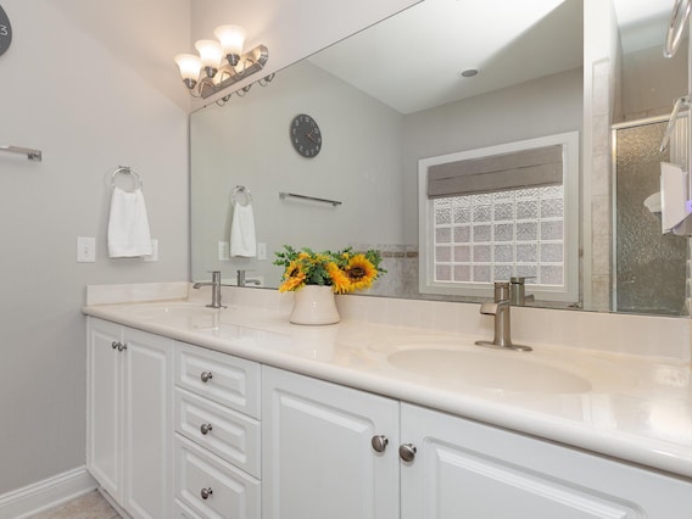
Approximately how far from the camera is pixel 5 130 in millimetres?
1522

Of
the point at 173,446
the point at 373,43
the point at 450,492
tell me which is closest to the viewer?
the point at 450,492

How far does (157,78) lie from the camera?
199cm

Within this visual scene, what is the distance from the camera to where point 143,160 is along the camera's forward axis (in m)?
1.93

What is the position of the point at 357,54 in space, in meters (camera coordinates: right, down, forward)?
(0.04, -0.77, 1.52)

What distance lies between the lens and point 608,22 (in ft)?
3.34

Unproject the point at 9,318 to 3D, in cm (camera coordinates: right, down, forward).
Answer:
(-133, 23, 153)

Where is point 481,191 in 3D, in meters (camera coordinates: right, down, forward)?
(0.40, -0.20, 1.21)

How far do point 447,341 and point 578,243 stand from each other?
42 centimetres

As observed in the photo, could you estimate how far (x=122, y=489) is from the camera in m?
1.46

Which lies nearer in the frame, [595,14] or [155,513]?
[595,14]

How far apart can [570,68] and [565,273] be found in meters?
0.53

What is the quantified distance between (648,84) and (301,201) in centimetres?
120

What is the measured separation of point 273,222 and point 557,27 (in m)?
1.25

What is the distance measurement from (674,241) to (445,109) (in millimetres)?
707

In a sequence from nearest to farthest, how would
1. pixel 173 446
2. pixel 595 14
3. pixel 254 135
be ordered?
pixel 595 14, pixel 173 446, pixel 254 135

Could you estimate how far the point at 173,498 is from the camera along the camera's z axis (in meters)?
1.23

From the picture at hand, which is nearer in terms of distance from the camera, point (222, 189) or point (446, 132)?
point (446, 132)

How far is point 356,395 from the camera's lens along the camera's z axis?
31.2 inches

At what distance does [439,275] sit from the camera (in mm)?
1294

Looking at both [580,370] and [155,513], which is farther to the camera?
[155,513]

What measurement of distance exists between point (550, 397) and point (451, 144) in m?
0.85

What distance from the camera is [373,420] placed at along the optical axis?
77 centimetres
